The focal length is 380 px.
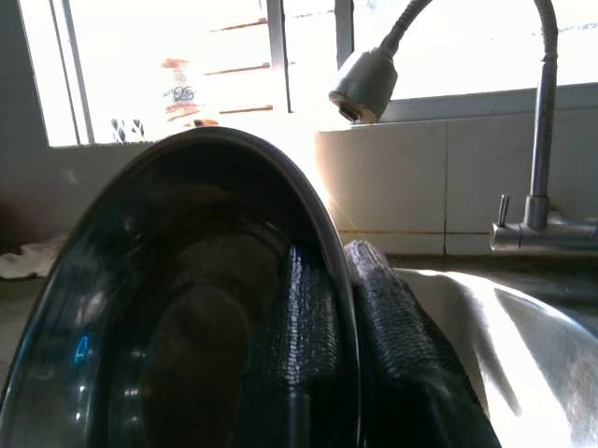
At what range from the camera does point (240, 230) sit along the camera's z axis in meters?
0.155

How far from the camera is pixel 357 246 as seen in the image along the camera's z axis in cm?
9.3

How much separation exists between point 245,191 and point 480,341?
1.390 feet

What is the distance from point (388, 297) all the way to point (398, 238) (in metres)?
0.512

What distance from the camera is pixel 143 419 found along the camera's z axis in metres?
0.158

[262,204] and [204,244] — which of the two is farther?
[204,244]

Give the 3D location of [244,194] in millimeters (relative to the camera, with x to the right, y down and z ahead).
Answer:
(-21, -9, 144)

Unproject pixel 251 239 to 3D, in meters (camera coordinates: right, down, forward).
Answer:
(-0.019, 0.008, 0.151)

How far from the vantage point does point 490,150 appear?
50.0 cm

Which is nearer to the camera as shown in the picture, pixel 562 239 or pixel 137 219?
pixel 137 219

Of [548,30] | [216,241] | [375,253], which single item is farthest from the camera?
[548,30]

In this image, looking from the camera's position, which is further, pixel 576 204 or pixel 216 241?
pixel 576 204

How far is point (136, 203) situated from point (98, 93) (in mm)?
843

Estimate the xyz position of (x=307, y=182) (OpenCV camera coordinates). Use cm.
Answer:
(0.2, -0.9, 9.3)

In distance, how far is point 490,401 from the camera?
1.480 feet

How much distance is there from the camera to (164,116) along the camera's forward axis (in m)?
0.865

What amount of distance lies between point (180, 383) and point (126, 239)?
6.7 centimetres

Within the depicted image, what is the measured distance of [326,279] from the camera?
0.076m

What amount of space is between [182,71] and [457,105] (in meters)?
0.586

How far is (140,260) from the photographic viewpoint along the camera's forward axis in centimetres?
17.6

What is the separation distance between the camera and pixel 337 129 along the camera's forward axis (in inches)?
22.05

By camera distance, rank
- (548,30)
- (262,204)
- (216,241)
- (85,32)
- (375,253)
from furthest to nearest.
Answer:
(85,32) > (548,30) > (216,241) > (262,204) > (375,253)

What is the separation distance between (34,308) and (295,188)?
5.46 inches
